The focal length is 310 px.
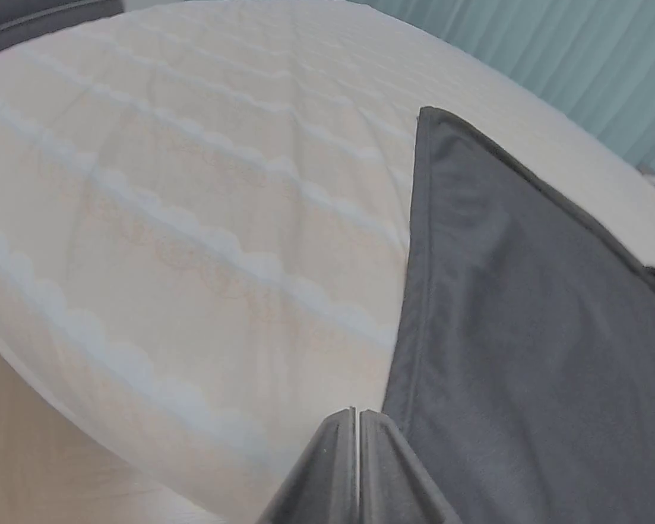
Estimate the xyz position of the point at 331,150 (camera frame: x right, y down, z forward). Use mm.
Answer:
(2, -93, 248)

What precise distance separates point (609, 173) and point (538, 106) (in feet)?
1.136

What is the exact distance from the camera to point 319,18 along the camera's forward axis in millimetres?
578

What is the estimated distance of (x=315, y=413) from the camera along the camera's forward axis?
0.129 m

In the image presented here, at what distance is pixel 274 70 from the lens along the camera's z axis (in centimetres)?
31.9

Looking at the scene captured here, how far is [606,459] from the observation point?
0.439 feet

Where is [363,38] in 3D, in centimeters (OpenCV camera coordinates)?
(6.7, -47.3, 55.8)

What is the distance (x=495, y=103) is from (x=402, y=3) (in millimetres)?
1124

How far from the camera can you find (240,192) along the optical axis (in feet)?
0.627

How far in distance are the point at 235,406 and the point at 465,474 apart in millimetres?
113

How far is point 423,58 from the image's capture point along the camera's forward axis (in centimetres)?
61.3

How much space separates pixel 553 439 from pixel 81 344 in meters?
0.255

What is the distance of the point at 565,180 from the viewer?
40.8 cm

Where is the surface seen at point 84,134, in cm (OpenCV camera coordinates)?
(-17.6, -8.9, 18.0)

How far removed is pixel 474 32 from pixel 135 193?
1.660m

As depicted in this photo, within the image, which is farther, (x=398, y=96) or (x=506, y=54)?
(x=506, y=54)

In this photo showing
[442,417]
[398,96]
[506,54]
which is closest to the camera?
[442,417]

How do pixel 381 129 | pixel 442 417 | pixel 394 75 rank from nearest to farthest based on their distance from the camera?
pixel 442 417
pixel 381 129
pixel 394 75

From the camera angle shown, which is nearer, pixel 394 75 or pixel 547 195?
pixel 547 195

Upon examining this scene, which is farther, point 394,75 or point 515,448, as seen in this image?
point 394,75

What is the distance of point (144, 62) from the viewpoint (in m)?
0.262

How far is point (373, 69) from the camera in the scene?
0.426 metres

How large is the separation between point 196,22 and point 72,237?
0.410 meters
